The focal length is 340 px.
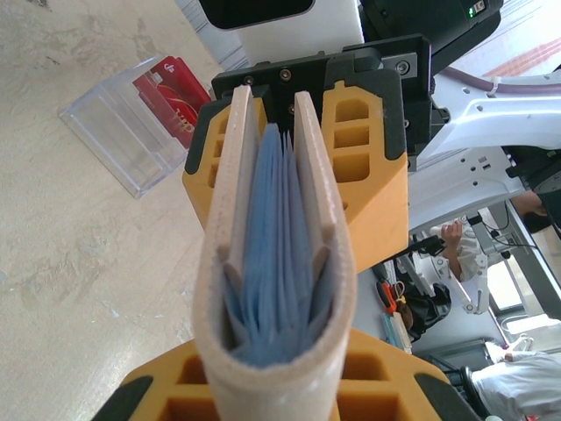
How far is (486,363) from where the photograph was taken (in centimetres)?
267.6

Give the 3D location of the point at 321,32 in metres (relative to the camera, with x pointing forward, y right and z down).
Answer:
(0.145, 0.019, -0.075)

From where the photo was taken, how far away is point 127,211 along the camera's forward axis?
1.097 feet

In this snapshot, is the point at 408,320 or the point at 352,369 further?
the point at 408,320

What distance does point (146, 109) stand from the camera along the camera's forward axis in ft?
1.261

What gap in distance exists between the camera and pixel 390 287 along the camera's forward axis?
97.1 cm

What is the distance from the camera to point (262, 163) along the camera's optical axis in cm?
7.9

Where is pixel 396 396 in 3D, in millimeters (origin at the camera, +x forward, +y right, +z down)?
(57, 20, 31)

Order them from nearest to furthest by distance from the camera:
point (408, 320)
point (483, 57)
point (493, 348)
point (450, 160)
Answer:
point (450, 160), point (483, 57), point (408, 320), point (493, 348)

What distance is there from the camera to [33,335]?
0.742 feet

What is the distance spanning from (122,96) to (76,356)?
10.17 inches

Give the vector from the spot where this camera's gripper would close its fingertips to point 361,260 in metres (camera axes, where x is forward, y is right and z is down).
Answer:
(0.004, 0.023, -0.019)

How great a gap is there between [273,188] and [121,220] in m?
0.291

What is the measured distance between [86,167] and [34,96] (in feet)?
0.244

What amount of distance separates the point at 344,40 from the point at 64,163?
265mm

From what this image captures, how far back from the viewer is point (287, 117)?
14.9cm

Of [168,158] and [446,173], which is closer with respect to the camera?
[168,158]

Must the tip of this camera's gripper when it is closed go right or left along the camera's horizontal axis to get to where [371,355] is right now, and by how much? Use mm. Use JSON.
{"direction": "right", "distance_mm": 18}

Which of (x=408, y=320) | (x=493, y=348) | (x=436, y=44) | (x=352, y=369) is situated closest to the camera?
(x=352, y=369)

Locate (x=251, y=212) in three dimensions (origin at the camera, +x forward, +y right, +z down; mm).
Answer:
(69, -5, 1)

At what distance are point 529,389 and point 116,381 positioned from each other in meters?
2.655

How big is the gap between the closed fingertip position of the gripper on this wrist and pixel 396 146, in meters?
0.063

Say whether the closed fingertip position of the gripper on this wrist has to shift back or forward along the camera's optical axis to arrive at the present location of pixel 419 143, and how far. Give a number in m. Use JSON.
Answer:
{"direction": "forward", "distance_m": 0.056}

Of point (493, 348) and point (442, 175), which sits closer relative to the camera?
point (442, 175)

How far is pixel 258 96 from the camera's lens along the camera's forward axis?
0.135 metres

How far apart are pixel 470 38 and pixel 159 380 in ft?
0.779

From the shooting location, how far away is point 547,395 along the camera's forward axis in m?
2.018
